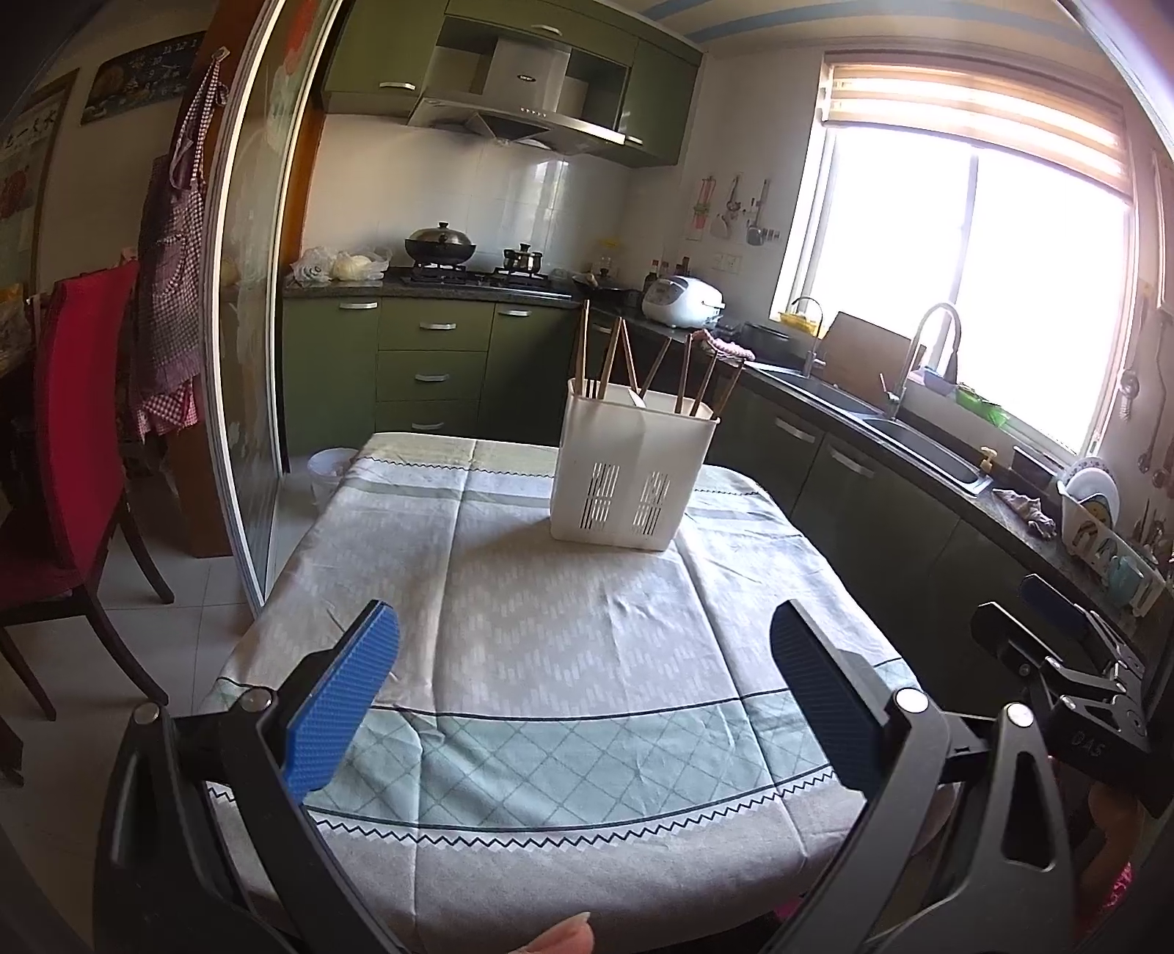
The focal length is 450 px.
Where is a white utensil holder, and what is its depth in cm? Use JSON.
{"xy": [629, 459], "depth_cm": 42.1}
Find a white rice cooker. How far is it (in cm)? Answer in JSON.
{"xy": [682, 303], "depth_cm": 161.8}
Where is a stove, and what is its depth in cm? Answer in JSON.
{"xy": [527, 282], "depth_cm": 194.9}
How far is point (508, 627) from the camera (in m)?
0.347
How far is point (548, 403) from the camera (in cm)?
209.6
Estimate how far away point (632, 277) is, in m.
2.245
